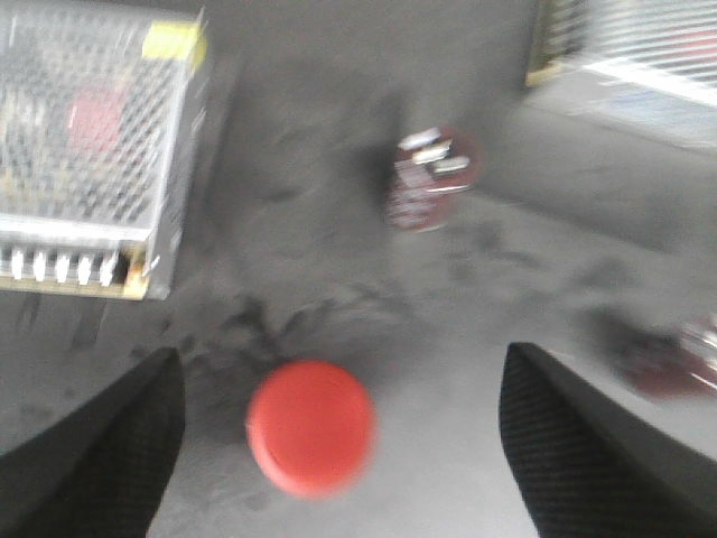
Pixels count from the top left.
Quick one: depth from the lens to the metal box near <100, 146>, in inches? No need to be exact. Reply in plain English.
Seen from the camera, the metal box near <100, 146> lies at a depth of 10 in.
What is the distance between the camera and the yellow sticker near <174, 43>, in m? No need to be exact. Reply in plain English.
The z-distance from the camera to the yellow sticker near <174, 43> is 0.26 m.
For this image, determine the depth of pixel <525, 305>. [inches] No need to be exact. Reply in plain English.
The camera is separated from pixel <525, 305> by 11 in.
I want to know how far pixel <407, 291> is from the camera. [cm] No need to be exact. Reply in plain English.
From the lens, pixel <407, 291> is about 27 cm away.
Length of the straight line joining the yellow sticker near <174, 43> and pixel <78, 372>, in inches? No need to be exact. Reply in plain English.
The distance from the yellow sticker near <174, 43> to pixel <78, 372> is 6 in.
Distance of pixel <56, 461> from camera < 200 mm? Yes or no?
Yes.
